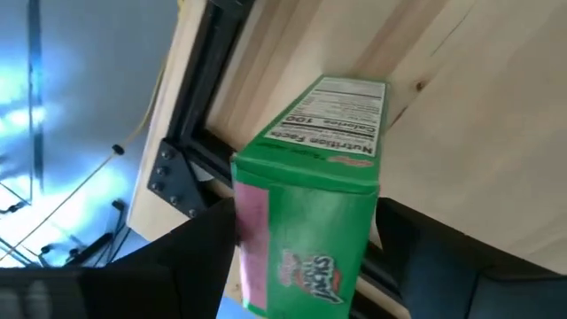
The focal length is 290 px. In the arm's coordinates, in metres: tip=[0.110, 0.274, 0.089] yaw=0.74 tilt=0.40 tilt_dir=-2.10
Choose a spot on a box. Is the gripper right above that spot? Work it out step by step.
Box: pixel (306, 167)
Spot straight below the gripper: (312, 212)
Gap right in the image ≈ 0.004 m
Gap up in the image ≈ 0.031 m
Image right, in the arm's axes = (cos(yaw), sin(yaw)) = (cos(0.74), sin(0.74)) = (0.738, 0.674)
Image up, in the arm's axes = (-sin(yaw), cos(yaw)) = (-0.674, 0.738)
Move = gap right * image right + gap up * image up = 0.004 * (0.738, 0.674) + 0.031 * (-0.674, 0.738) = (-0.018, 0.026) m
Target = tip + move = (0.110, 0.274) + (-0.018, 0.026) = (0.092, 0.300) m
Length of the move = sqrt((-0.018)^2 + 0.026^2) = 0.032 m
Lined up (within 0.02 m)? 0.032 >= 0.02, so no
